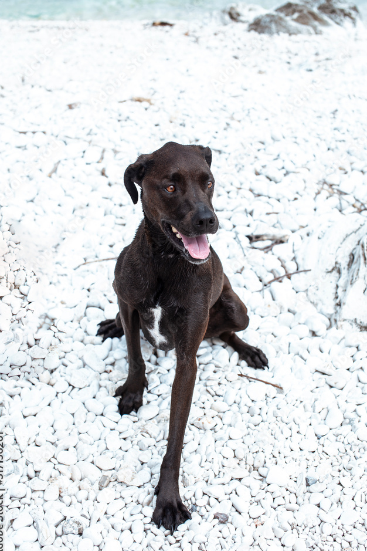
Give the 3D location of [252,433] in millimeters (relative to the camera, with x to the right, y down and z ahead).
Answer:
(483, 1106, 3184)

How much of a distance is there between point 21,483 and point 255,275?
272cm

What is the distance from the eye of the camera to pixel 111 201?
5.15 metres

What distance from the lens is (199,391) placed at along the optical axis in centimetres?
347

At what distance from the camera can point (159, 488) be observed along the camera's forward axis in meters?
2.72

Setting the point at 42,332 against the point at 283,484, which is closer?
the point at 283,484

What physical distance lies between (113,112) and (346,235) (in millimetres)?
3870

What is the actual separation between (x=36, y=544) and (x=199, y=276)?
1741 mm

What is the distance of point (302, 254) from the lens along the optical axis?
4.62 meters

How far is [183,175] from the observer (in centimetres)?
258

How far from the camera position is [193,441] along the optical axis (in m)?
3.12

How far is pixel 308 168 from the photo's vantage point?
5.86m

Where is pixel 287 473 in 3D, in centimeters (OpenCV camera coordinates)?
(66, 125, 287)

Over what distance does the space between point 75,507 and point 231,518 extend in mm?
915

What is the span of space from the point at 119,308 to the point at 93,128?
3.77m

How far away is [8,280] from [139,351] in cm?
144

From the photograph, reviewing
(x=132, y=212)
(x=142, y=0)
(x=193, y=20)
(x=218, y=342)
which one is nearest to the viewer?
(x=218, y=342)

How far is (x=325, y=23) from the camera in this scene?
38.0 ft

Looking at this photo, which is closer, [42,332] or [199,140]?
[42,332]

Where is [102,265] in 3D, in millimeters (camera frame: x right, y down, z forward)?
(-798, -99, 4437)

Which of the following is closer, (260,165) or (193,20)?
(260,165)

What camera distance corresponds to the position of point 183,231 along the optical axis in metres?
2.51

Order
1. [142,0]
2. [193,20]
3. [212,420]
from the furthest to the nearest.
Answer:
[142,0]
[193,20]
[212,420]
